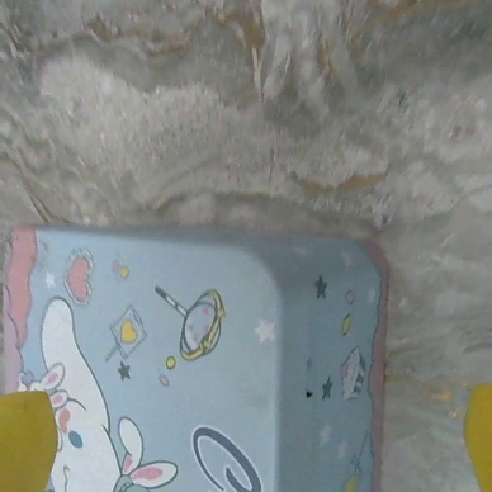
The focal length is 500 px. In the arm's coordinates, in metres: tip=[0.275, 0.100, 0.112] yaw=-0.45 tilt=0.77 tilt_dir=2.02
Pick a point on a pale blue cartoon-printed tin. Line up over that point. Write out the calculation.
Pale blue cartoon-printed tin: pixel (207, 360)
Going straight down, the gripper lands at: (429, 326)
Offset right in the picture ~ -0.034 m
Offset up in the picture ~ 0.000 m
Picture right, in the arm's axes = (cos(yaw), sin(yaw)) = (cos(-0.45), sin(-0.45)) = (0.900, -0.435)
Picture up, in the arm's axes = (-sin(yaw), cos(yaw)) = (0.435, 0.900)
Move = offset right * picture right + offset up * picture up = -0.034 * (0.900, -0.435) + 0.000 * (0.435, 0.900) = (-0.031, 0.015) m
Goal = tip + move = (0.275, 0.100) + (-0.031, 0.015) = (0.244, 0.115) m
Distance to move = sqrt((-0.031)**2 + 0.015**2) = 0.034 m
Lined up already (within 0.02 m)? 0.034 >= 0.02, so no
